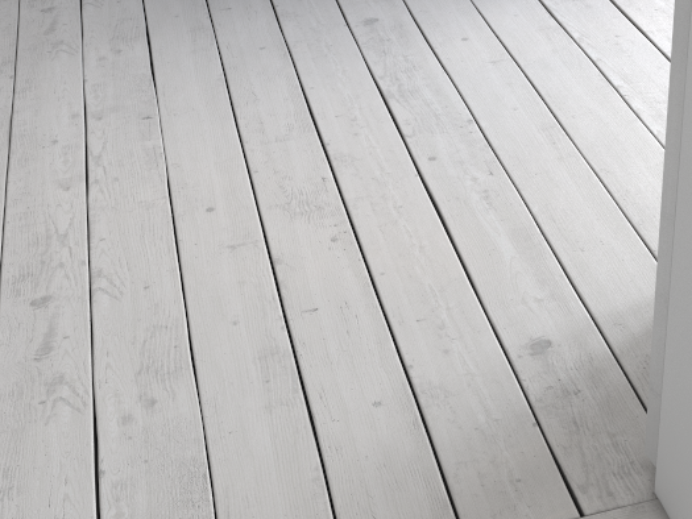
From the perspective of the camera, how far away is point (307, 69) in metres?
2.92

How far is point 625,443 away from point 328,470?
0.46 meters

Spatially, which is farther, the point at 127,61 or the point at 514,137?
the point at 127,61

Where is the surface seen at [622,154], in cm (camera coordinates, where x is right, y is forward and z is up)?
(59, 247, 22)

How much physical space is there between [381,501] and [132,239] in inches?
35.1

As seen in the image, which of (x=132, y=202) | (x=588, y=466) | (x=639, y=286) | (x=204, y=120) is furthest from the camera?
(x=204, y=120)

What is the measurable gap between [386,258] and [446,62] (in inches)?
31.9

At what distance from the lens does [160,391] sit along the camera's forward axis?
2.02m

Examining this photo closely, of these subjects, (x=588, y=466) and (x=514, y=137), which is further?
(x=514, y=137)

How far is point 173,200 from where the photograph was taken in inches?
98.2

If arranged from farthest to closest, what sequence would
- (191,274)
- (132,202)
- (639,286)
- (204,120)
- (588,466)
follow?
(204,120) → (132,202) → (191,274) → (639,286) → (588,466)

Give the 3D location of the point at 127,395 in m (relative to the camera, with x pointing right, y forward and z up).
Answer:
(-0.37, 2.02, -0.23)

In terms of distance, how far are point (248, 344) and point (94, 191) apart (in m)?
0.66

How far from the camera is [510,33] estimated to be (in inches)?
117

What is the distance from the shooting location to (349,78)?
2862 mm

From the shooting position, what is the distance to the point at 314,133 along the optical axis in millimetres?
2670

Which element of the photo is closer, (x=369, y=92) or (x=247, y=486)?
(x=247, y=486)

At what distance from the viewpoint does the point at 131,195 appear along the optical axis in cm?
253

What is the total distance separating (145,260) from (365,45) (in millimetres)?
974

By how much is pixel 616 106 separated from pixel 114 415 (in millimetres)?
1340

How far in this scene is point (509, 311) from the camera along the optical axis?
209 cm

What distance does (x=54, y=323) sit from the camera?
2.20 metres

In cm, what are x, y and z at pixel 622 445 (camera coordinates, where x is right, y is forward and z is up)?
(43, 180, -29)
